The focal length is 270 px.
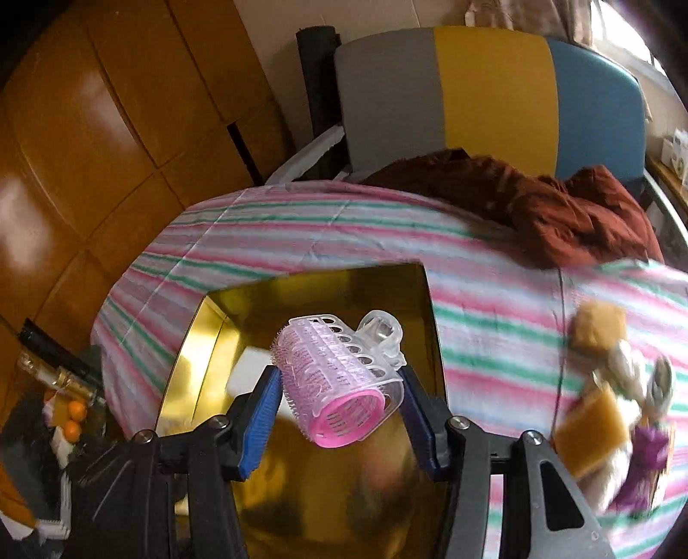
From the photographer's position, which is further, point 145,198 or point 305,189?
point 145,198

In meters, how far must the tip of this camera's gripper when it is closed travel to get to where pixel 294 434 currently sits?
0.146

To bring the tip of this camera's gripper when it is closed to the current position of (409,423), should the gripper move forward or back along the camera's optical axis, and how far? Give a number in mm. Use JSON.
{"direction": "back", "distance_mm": 37}

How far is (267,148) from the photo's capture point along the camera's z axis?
3.713 feet

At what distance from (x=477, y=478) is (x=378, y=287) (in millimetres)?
243

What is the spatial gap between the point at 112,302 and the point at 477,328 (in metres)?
0.834

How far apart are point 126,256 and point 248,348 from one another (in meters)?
0.779

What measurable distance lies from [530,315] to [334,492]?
0.265 metres

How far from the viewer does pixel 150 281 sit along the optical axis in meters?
0.520

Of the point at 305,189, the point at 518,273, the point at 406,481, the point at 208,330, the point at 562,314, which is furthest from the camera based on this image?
the point at 305,189

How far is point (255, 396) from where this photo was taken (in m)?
0.092

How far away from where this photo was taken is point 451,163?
403 millimetres

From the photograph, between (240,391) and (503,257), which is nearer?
(240,391)

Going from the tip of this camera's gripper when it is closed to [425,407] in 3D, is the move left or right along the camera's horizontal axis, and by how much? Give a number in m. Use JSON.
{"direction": "right", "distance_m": 0.030}

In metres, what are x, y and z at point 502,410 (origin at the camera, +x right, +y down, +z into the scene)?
(0.146, 0.098, 0.187)

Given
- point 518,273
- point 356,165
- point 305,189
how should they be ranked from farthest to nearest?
point 356,165, point 305,189, point 518,273

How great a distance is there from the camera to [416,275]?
254 mm

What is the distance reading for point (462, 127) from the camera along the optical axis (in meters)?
0.632

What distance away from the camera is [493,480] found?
154mm

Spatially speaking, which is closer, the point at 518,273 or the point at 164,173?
the point at 518,273

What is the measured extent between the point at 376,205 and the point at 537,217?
256 mm

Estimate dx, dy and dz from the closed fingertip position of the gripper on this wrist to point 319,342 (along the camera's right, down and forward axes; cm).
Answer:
(-1.0, -1.7, -1.1)

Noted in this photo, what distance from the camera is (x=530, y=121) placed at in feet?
1.601

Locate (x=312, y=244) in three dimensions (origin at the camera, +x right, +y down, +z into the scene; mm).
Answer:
(-40, -87, 402)

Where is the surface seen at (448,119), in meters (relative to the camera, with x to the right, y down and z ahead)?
(0.349, -0.570, 0.637)

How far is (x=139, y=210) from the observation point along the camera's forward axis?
27.51 inches

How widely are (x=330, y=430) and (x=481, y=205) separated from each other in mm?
356
